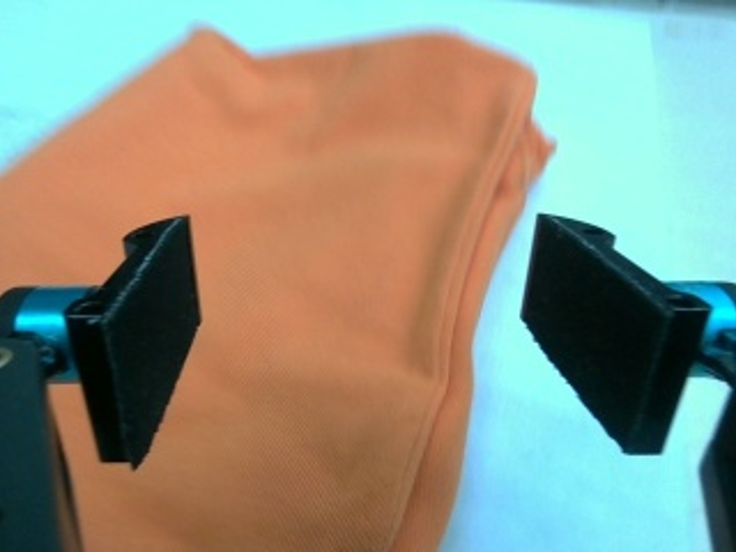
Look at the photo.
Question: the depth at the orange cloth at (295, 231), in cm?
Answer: 20.8 cm.

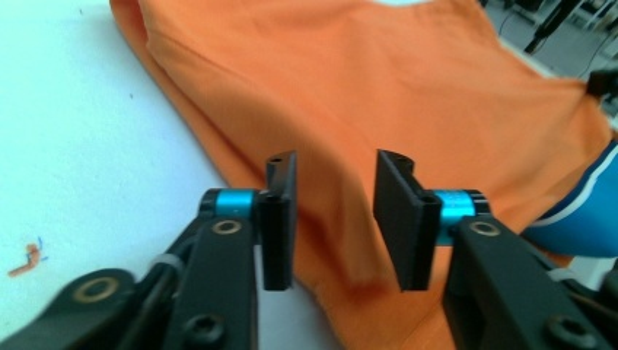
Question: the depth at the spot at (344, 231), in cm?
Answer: 12.2 cm.

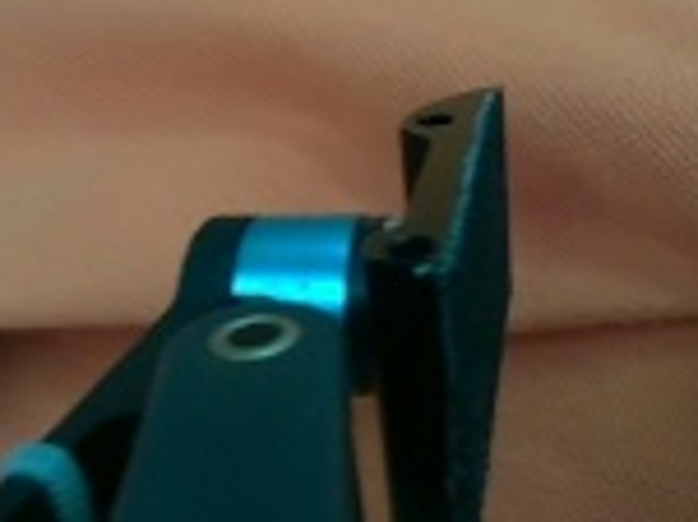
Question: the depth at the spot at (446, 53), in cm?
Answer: 12.3 cm.

